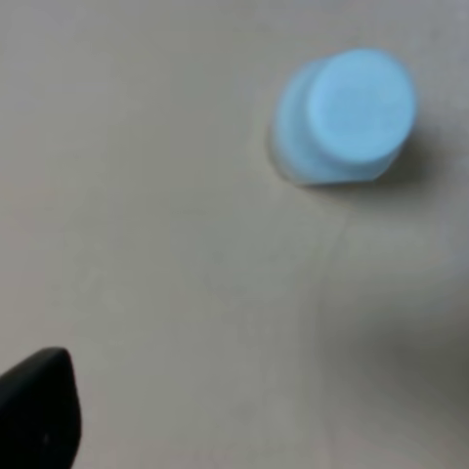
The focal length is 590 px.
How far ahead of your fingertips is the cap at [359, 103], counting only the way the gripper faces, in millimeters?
Roughly 91 millimeters
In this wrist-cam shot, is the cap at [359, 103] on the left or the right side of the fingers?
Right
